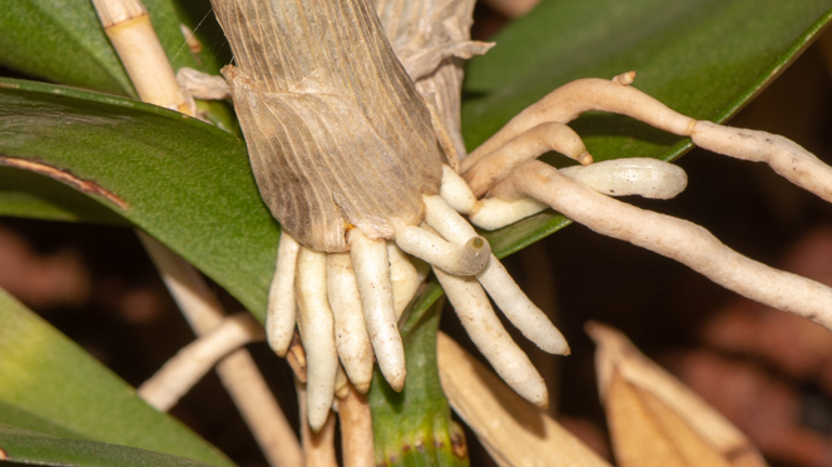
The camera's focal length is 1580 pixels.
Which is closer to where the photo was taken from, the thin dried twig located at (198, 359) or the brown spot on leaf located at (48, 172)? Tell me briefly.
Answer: I'd say the brown spot on leaf.
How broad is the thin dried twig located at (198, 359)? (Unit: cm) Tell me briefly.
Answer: My estimate is 0.5 cm.
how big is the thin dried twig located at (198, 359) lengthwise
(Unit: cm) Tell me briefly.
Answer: Estimated 1.9 cm.
